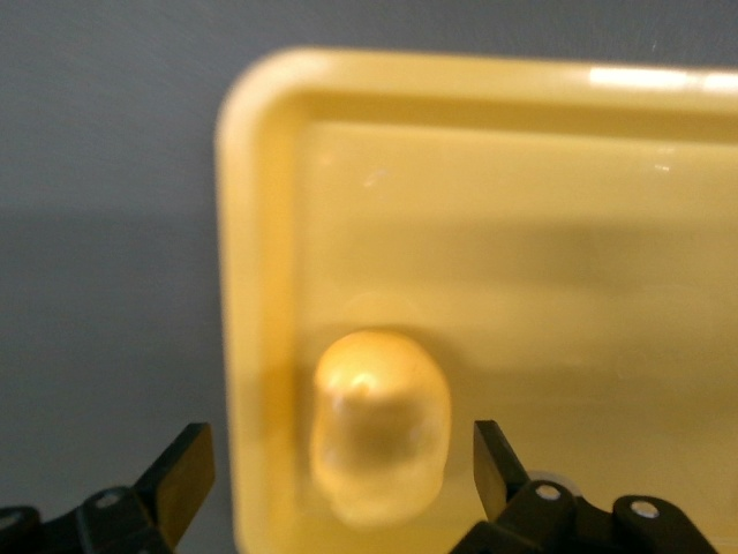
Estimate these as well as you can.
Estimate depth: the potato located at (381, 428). Roughly 18.5 cm.
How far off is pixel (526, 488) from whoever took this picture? Roughly 10.8 cm.
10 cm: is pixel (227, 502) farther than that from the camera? Yes.
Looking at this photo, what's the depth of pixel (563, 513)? Roughly 9.8 cm.
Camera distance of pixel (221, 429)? Roughly 24.9 cm.
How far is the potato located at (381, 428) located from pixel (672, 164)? Roughly 17.4 cm.
